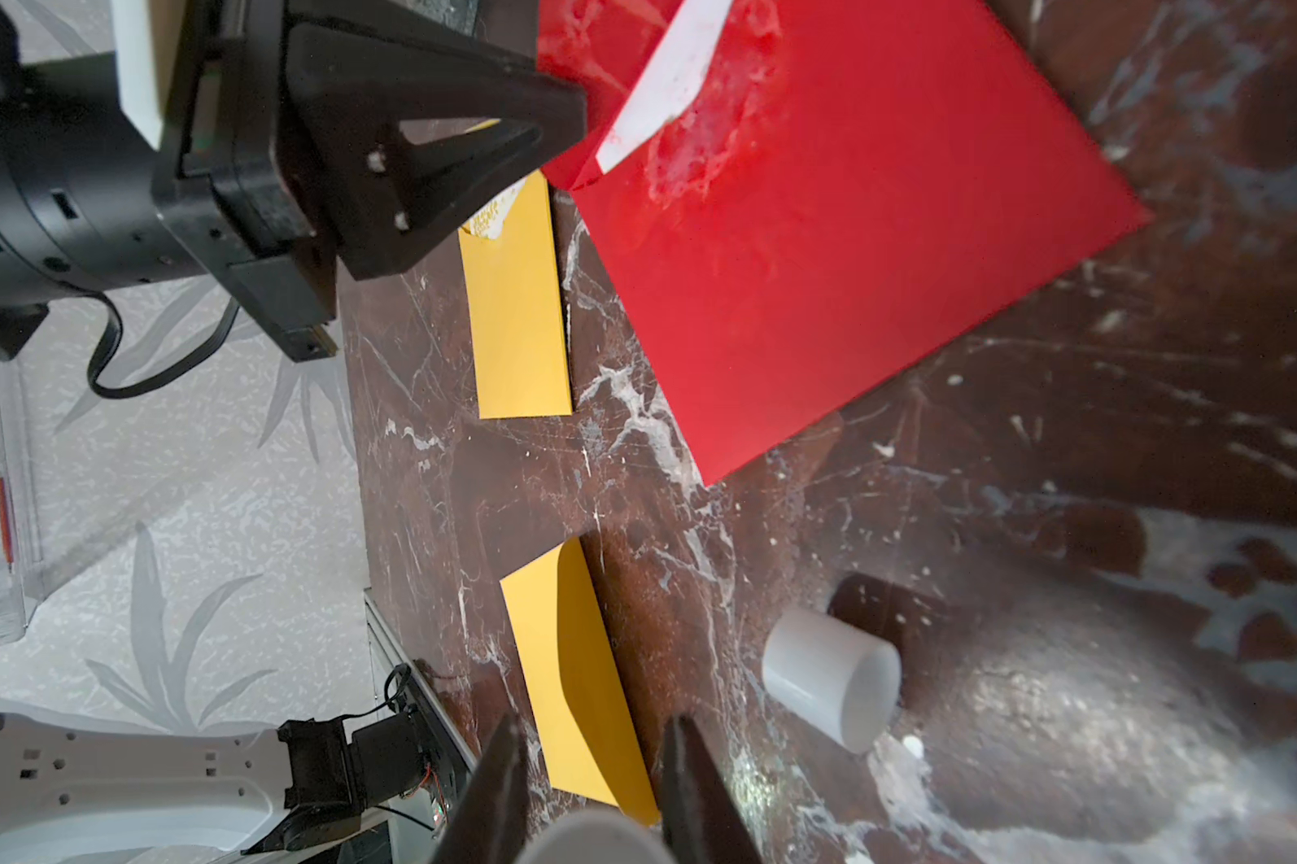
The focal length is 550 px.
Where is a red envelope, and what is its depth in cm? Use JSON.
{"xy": [878, 181], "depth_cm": 11.8}
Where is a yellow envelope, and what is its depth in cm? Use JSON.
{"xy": [508, 242], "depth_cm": 27.2}
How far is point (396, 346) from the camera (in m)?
0.490
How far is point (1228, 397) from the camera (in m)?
0.083
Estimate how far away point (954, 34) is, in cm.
10.5
